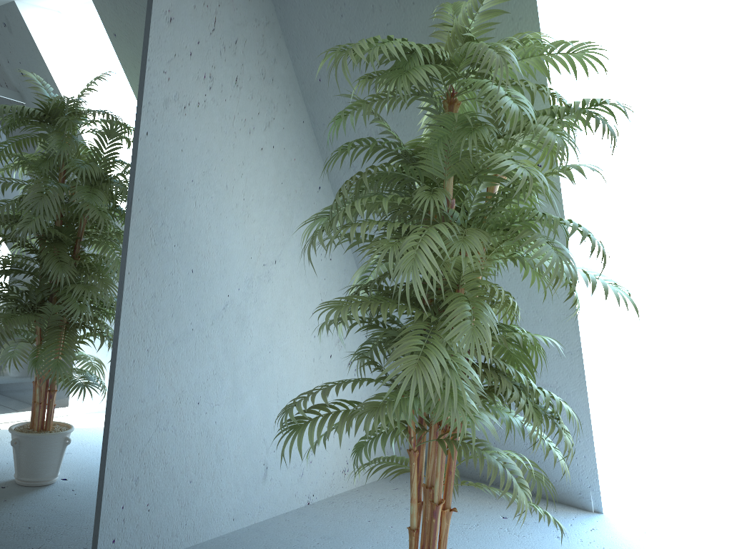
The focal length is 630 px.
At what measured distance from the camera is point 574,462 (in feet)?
10.7

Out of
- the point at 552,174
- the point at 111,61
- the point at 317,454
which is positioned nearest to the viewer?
the point at 552,174

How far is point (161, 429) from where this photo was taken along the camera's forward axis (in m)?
2.34

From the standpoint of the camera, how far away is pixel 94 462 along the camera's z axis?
2.14 meters

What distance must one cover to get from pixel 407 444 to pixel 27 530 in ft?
7.53

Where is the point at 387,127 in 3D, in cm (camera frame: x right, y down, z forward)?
(7, -48, 209)

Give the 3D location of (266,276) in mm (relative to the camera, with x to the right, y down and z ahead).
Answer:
(-430, 8, 2752)

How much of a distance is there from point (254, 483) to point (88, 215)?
137 centimetres

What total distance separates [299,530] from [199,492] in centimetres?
51

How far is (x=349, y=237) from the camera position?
172 centimetres

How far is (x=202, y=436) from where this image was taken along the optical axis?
2.51 metres

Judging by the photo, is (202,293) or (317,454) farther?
(317,454)

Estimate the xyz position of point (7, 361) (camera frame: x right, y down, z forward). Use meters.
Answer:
(-1.07, 0.26, 1.89)

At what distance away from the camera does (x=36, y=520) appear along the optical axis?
1990mm

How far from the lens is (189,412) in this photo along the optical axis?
2444 millimetres

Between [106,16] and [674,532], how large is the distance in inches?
133

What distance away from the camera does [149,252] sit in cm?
225

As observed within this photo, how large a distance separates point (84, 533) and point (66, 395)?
487mm

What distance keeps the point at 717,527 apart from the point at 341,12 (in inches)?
121

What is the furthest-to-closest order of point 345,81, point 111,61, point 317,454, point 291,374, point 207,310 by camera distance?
point 317,454, point 291,374, point 345,81, point 207,310, point 111,61

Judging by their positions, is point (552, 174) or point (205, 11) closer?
point (552, 174)

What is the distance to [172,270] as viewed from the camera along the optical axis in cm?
234

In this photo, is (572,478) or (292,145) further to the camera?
(572,478)
